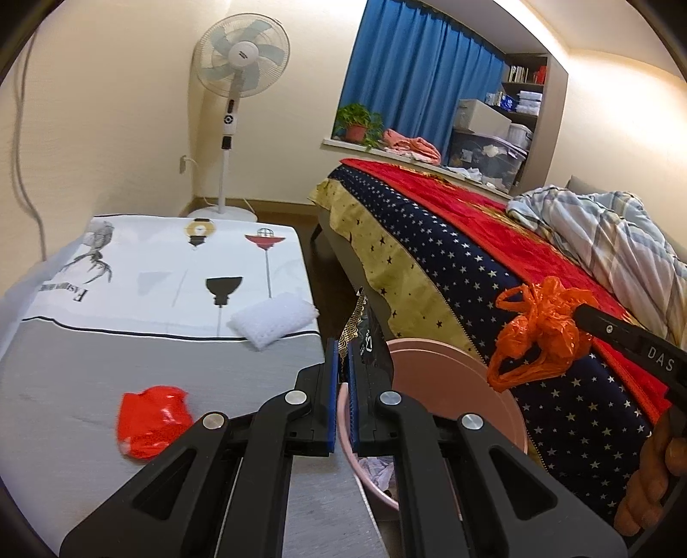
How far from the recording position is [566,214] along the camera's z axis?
1.958 ft

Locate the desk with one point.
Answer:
[65, 386]

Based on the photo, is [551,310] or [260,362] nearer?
[551,310]

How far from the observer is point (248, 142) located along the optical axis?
4.160 ft

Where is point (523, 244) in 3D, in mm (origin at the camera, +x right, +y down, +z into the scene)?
(342, -68, 417)

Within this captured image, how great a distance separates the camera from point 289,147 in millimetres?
1372

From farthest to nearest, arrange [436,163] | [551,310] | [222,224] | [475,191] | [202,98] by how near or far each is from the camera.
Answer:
[475,191], [436,163], [202,98], [222,224], [551,310]

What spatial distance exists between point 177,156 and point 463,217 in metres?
1.170

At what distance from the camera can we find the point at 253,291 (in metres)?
0.354

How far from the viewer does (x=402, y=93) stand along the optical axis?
1.879 meters

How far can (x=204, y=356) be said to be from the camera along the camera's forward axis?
247 mm

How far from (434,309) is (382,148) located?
1.557 meters

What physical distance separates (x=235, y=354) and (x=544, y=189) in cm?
116.0

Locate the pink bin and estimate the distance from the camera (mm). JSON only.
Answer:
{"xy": [451, 378], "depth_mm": 355}

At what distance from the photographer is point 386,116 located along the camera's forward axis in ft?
6.426

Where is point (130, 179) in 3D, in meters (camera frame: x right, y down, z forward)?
(-0.622, -0.294, 0.543)

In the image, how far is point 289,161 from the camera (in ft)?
4.661

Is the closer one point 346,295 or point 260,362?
point 260,362

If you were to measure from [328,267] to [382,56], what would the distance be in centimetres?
193.4
